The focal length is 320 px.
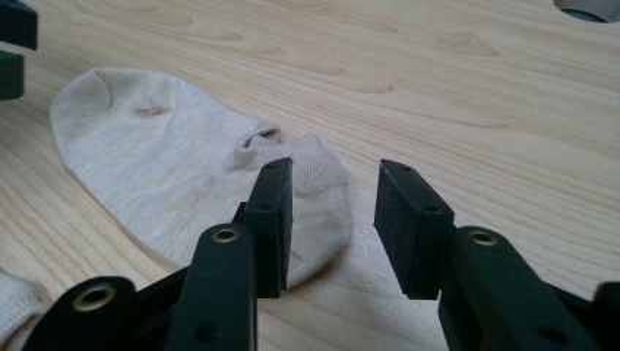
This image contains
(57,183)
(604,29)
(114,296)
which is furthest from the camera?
(604,29)

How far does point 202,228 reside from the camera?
131mm

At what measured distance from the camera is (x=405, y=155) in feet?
0.534

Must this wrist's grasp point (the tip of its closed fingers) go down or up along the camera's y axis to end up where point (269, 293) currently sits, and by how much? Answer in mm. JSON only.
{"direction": "down", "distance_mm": 22}

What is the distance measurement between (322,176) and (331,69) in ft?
0.309

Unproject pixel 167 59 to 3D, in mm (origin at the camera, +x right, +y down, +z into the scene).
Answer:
(-99, -81, 222)

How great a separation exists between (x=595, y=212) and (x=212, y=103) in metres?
0.196

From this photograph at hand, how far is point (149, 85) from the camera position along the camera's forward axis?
18.5 centimetres

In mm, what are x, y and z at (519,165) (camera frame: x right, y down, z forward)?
(104, -5, 156)

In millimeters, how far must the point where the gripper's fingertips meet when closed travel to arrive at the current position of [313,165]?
34

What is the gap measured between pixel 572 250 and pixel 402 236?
100 millimetres

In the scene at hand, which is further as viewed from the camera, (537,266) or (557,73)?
(557,73)

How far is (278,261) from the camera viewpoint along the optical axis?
0.246 ft

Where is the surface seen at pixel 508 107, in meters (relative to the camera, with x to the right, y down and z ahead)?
(0.112, -0.038, 0.178)

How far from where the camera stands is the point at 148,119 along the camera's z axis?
7.37 inches

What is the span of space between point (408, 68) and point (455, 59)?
32 millimetres

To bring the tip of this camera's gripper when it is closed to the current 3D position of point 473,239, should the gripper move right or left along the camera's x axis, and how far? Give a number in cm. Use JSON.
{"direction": "right", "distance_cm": 2.7}

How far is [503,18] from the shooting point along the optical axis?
0.226 meters

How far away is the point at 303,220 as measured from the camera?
0.126m

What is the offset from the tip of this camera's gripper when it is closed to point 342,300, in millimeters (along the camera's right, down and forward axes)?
(4, 43, 13)

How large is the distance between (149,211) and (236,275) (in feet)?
0.357

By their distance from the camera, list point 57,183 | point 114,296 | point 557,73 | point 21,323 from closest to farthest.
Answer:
1. point 114,296
2. point 21,323
3. point 57,183
4. point 557,73

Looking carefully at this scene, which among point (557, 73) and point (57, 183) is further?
point (557, 73)

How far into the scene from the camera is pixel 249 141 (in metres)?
0.163

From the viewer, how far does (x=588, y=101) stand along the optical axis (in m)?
0.177

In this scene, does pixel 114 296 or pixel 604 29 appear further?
pixel 604 29

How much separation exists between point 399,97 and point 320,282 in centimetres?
11.7
